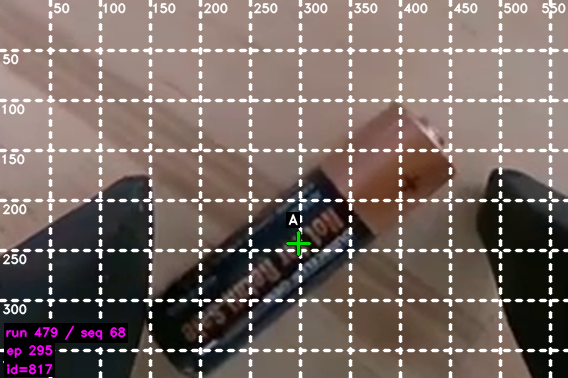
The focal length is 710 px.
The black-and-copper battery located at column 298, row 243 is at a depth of 4.1 in.
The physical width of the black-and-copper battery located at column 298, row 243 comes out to 0.5 in.
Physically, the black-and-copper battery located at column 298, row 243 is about 2.0 in in length.
